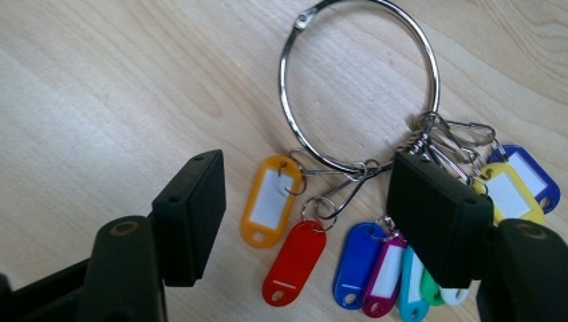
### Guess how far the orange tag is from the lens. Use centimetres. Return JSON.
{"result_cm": 14.4}

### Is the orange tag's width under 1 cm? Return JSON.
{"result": false}

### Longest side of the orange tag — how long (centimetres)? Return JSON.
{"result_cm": 4.8}

